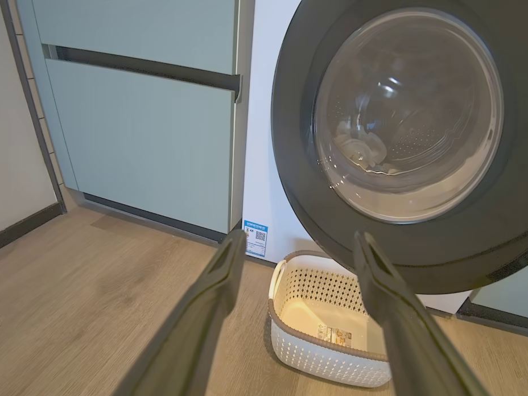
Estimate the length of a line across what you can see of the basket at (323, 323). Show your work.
Physical size ≈ 26.9 cm
Endpoints: (309, 251), (335, 381)
Size in pixels = √((335 − 309)² + (381 − 251)²) = 133 px
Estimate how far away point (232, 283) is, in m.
0.086
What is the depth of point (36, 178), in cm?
79.2
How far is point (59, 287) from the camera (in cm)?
66.5
